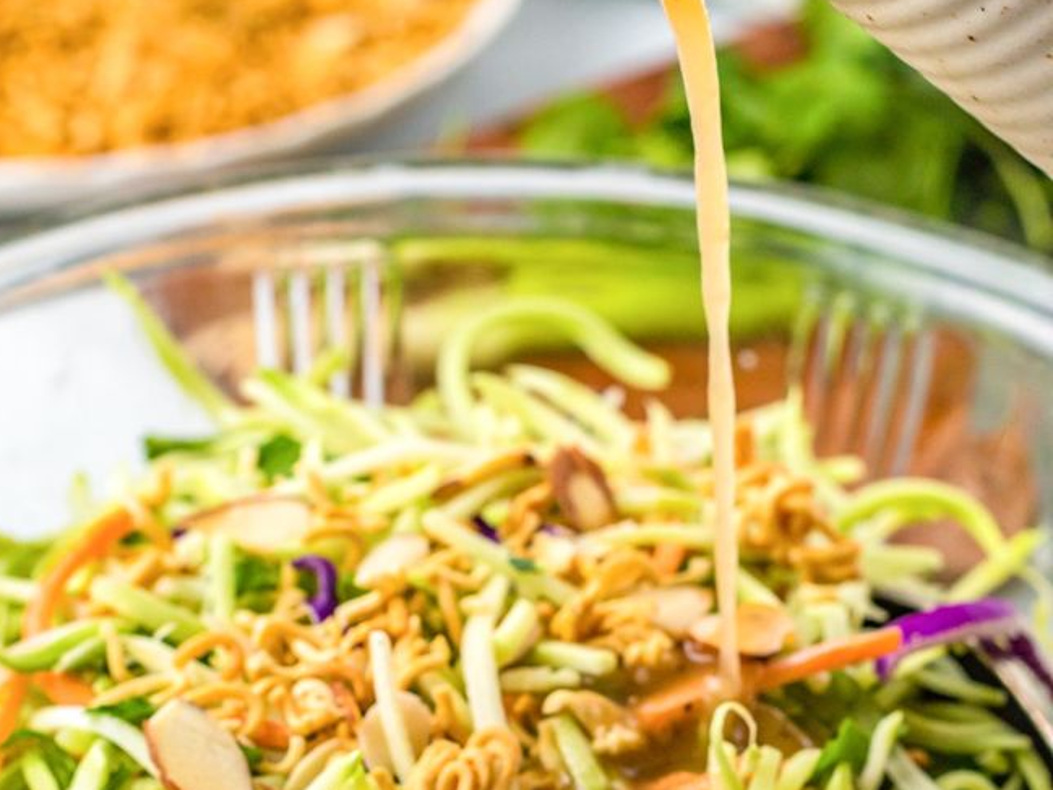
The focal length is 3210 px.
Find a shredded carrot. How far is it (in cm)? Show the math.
Position in the image: (763, 677)
Endpoints: (635, 717), (899, 635)
Apparent span = sqrt((899 - 635)**2 + (717 - 635)**2) = 276 px
True span ~ 4.2 cm
Distance = focal length * true span / apparent span = 3210 * 4.2 / 276 = 48.8 cm
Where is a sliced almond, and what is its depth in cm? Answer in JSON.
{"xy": [203, 768], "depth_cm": 45.9}
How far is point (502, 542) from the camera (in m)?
0.51
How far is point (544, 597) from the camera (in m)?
0.49
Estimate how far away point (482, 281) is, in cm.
59.0
